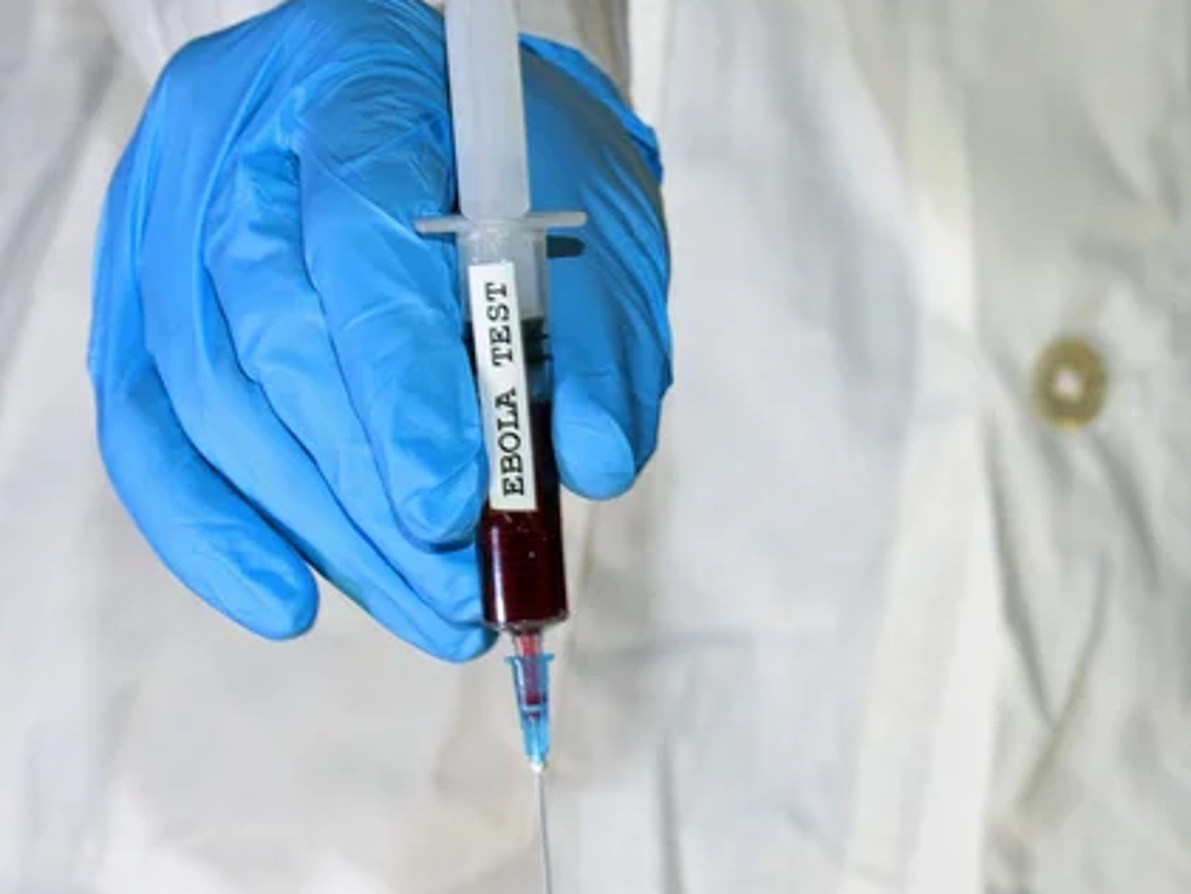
Prompt: Determine whether the syringe needle seen at (544, 855) is positioned farther from the camera than the blue latex glove seen at (352, 315).
Response: yes

Prompt: Determine whether the syringe seen at (504, 312) is positioned farther from the camera than the point at (1175, 527).
Response: no

Prompt: What's the depth to the point at (1152, 52)? [cm] A rough figure will do.
Response: about 54 cm

Prompt: Let me know the depth of the point at (1189, 267). [cm] A rough figure will do.
Response: about 54 cm

Prompt: Please report the distance between the lens and the point at (193, 816). [cm] A rough figure will do.
Response: about 50 cm

